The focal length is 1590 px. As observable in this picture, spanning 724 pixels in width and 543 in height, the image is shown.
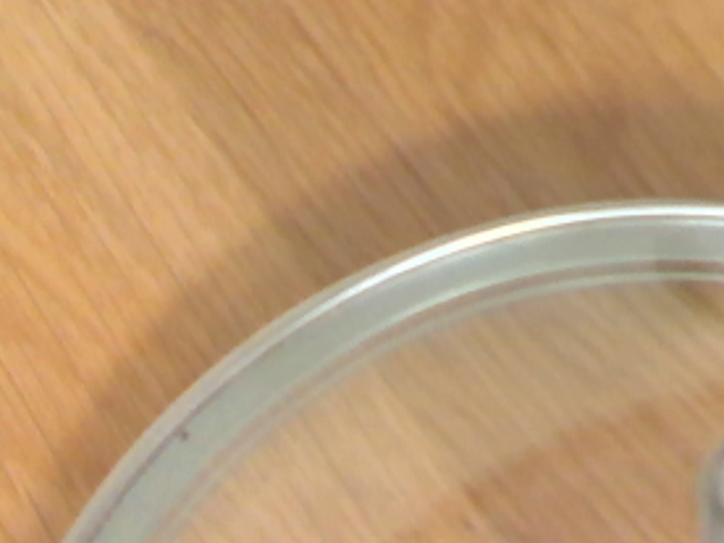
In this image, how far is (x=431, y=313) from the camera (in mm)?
217

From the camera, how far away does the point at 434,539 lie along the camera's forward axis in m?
0.213

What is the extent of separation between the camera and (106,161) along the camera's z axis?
0.234m

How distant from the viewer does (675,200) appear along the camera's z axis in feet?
0.684

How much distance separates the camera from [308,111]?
231 millimetres

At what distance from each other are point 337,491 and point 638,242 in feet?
0.173

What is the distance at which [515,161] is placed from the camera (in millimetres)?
225

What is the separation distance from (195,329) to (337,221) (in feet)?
0.081

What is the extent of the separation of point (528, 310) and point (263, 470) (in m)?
0.042

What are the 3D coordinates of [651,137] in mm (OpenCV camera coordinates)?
(41, -19, 223)

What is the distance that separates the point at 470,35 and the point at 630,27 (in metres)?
0.023

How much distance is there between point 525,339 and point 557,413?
0.011 metres

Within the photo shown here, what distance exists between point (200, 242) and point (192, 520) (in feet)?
0.128

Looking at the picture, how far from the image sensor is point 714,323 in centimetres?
21.3

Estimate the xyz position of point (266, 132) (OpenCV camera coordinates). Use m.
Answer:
(-0.014, -0.020, 0.232)

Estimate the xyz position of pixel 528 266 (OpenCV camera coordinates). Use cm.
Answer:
(2.2, -0.1, 21.4)

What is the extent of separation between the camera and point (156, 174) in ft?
0.763

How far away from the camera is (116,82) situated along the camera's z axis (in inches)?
9.33
